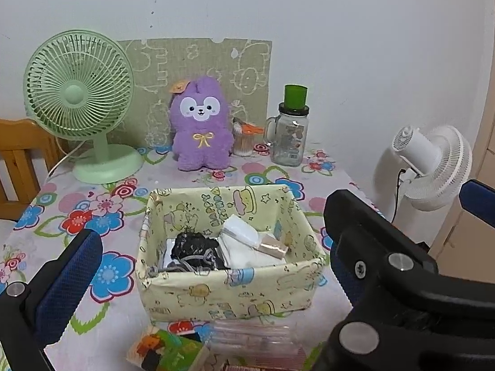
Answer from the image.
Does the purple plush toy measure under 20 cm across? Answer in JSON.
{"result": true}
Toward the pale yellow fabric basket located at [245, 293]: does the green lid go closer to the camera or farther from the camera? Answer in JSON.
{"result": "closer"}
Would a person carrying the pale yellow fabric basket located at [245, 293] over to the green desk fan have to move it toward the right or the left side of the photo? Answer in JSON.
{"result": "left"}
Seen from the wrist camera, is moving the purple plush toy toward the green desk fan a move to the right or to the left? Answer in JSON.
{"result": "left"}
